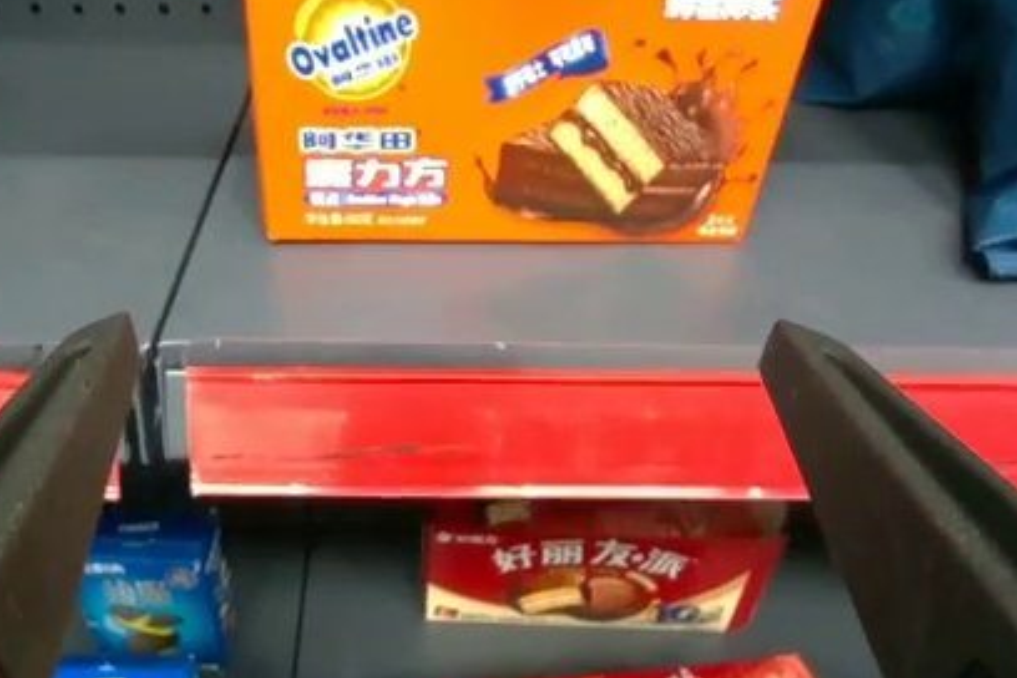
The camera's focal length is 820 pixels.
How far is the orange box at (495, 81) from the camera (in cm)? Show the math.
Physical size ≈ 18.3 cm
Edge pixels: (253, 81), (793, 81)
Size in pixels = 793 − 253 = 540 px
Depth = focal length × physical size / size in pixels = 820 × 18.3 / 540 = 27.8 cm
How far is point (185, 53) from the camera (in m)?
0.47
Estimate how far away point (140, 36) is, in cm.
48.1
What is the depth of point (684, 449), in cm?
26.4
